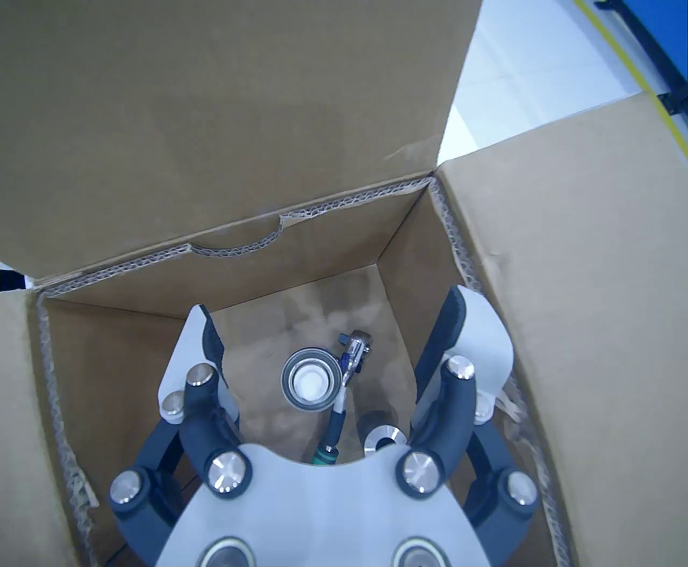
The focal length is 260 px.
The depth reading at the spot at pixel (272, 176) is 0.116 metres.
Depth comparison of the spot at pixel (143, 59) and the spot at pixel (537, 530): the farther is the spot at pixel (537, 530).
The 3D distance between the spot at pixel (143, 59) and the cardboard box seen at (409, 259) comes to 0.182 metres.
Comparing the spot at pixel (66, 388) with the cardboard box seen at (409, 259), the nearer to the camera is the spot at pixel (66, 388).
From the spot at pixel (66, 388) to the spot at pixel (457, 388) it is 0.186 metres.
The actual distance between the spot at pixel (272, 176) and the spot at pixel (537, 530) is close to 0.231 metres.
